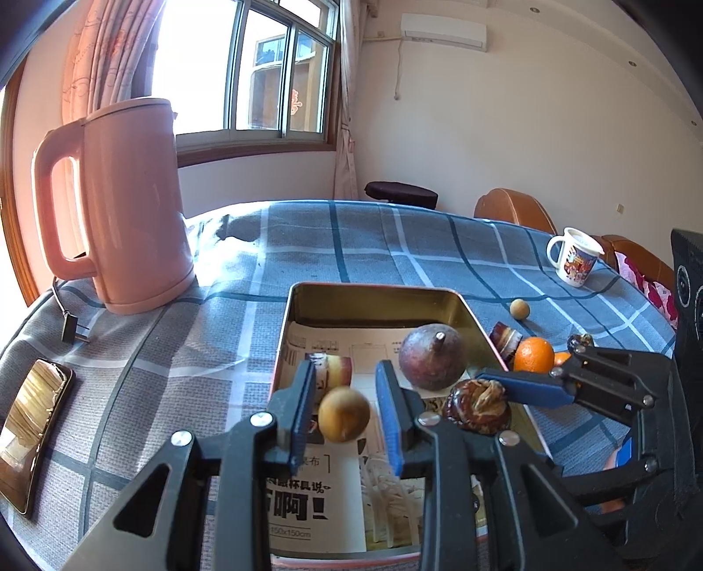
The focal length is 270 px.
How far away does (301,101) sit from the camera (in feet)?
5.470

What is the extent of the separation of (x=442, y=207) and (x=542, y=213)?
4.149 ft

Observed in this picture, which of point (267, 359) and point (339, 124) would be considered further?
point (339, 124)

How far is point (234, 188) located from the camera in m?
1.239

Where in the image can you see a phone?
(31, 431)

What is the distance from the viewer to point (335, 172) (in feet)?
7.442

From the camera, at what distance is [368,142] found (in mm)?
2263

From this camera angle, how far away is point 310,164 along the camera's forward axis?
1870 millimetres

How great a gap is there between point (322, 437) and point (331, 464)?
0.064 feet

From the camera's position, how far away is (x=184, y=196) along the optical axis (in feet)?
3.126

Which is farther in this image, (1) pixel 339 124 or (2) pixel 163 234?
(1) pixel 339 124

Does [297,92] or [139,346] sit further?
[297,92]

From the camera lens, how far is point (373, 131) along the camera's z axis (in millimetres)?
2193

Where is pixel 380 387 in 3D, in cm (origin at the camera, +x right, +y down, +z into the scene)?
(1.5, 3.5, 10.4)

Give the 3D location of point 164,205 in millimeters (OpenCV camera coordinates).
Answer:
(-196, -104, 234)

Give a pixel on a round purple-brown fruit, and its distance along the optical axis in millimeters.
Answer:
(433,357), 169 millimeters

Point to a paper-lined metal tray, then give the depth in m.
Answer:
[377,291], 0.233 m

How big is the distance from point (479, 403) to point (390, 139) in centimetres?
262.9

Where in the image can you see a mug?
(574, 257)

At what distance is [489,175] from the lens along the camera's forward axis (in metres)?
2.001

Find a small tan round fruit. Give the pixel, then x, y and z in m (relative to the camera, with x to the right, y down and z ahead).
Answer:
(344, 419), at (0.000, 0.052, 0.109)

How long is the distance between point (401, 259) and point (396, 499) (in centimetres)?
30.5

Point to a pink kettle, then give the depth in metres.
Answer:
(123, 206), 0.190 metres
